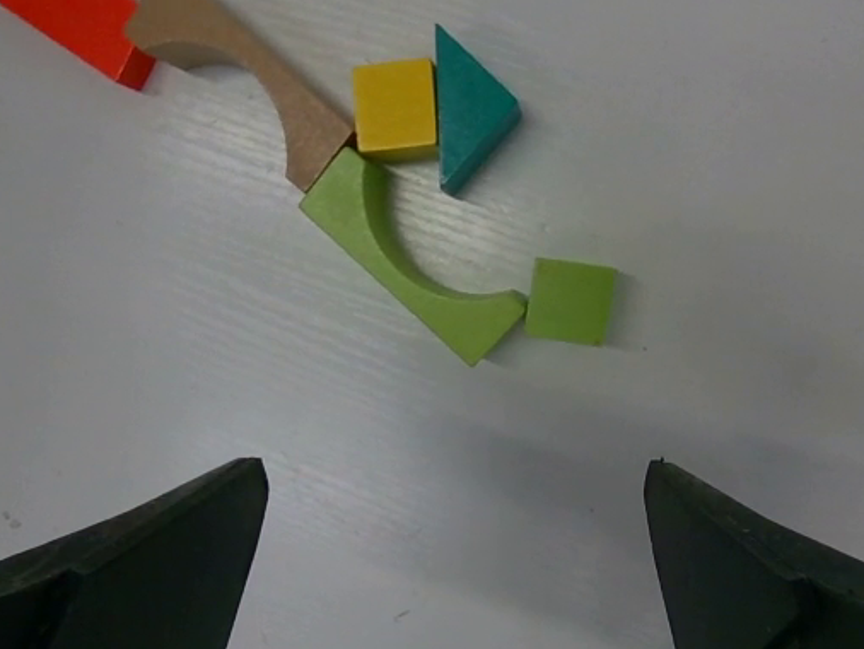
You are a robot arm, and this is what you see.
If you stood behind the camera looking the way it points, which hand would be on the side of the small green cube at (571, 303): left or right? Right.
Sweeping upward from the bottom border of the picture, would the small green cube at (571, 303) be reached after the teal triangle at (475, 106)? No.
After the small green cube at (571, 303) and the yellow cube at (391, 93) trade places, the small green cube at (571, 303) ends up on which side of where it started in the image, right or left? Left.
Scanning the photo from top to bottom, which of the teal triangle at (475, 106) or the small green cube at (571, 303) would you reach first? The teal triangle.
